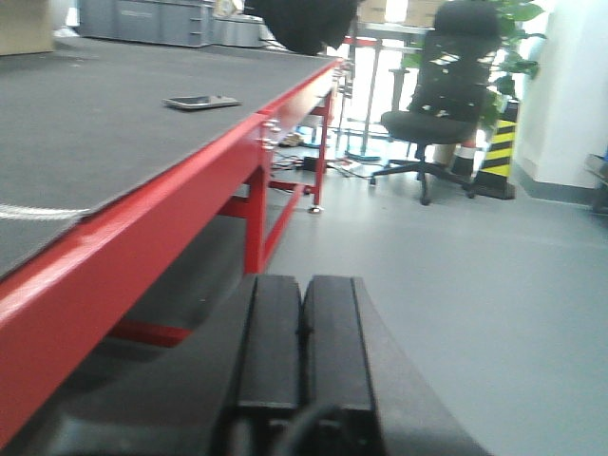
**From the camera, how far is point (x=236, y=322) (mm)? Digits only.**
99

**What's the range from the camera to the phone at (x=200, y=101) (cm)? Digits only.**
107.6

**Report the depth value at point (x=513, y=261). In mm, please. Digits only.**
2223

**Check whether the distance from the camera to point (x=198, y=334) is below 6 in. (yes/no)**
Yes.

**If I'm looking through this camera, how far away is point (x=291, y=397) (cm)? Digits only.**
8.1

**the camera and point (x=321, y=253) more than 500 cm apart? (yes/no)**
No.

